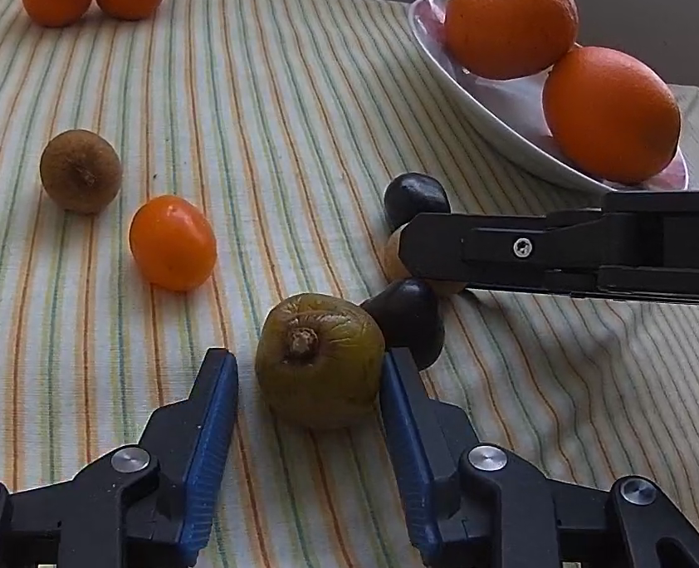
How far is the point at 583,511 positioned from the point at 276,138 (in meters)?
0.17

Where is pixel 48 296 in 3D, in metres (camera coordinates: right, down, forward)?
(-0.081, 0.005, 0.121)

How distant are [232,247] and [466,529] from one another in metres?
0.11

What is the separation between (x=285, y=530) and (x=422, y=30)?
0.23 m

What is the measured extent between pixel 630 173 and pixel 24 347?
0.25 m

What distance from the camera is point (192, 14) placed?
0.749 feet

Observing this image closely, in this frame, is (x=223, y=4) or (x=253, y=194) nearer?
(x=253, y=194)

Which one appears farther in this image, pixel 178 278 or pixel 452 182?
pixel 452 182

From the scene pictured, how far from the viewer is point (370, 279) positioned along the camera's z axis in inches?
6.43

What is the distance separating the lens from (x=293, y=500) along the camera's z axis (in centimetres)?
11.3

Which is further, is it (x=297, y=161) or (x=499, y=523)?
(x=297, y=161)

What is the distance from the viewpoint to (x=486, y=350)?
15.7 cm

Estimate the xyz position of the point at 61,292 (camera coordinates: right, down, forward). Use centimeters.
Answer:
(-7.8, 0.4, 12.4)

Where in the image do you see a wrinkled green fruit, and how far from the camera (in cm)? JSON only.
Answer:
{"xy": [320, 369], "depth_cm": 10.8}

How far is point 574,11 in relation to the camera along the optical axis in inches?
8.46

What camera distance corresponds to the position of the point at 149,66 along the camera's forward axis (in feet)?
0.64

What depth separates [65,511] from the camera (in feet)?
0.22

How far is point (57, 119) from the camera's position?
6.33 inches
